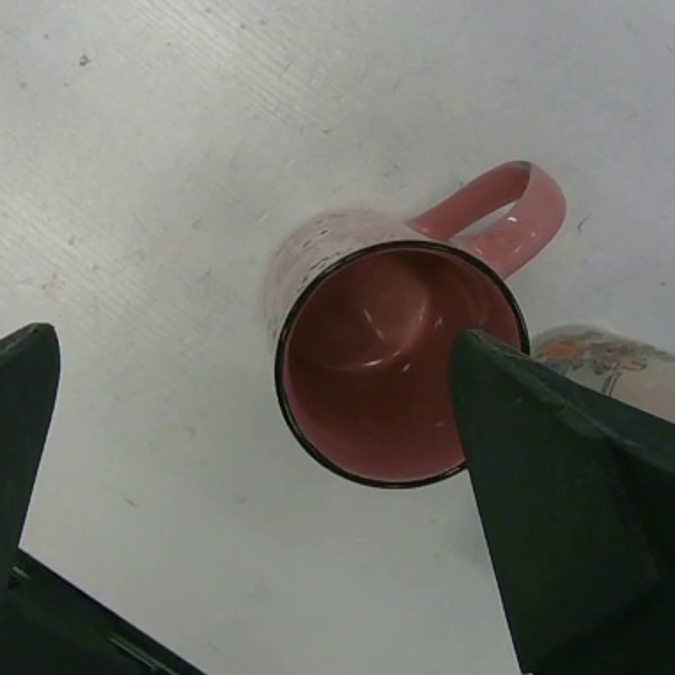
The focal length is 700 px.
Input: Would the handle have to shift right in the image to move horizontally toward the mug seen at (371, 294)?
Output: no
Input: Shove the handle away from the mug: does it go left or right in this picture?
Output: right
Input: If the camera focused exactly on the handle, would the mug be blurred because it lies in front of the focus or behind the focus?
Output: behind the focus
